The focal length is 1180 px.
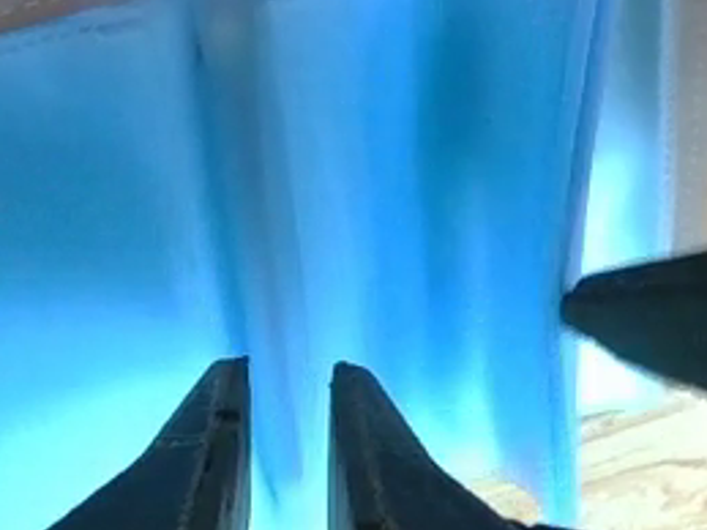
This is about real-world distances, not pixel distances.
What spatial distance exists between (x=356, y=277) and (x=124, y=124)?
0.146ft

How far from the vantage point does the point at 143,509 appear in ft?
0.312

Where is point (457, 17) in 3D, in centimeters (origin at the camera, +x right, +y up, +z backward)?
(1.4, 3.5, -16.7)

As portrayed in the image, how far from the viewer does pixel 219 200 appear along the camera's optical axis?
16.0 centimetres

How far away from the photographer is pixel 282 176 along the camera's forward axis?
0.162 m

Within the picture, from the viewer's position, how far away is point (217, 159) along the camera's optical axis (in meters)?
0.157

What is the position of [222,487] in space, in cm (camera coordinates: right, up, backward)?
(-1.2, -1.9, -10.3)

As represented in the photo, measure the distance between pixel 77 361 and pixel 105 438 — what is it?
13mm

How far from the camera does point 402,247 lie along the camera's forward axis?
7.00 inches

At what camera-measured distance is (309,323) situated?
0.174m

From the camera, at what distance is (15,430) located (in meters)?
0.157

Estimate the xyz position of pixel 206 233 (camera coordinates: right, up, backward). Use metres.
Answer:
(-0.020, 0.004, -0.160)

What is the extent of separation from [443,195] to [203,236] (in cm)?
3.8

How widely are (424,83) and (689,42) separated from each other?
5.4 cm

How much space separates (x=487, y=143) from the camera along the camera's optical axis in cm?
17.7

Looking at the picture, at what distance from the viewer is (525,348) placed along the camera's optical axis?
0.192 m

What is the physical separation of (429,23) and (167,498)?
9.1 centimetres
